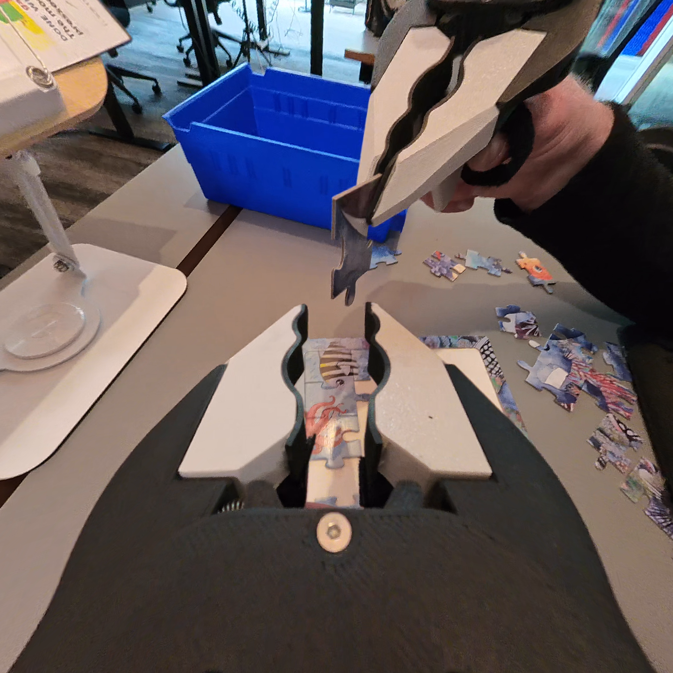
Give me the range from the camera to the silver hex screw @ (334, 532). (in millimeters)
about 52mm
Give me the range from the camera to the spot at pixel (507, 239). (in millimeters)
about 411mm
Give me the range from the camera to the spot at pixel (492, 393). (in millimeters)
about 278mm
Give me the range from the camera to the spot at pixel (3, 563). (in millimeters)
about 184mm
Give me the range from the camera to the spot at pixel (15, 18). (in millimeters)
about 183mm
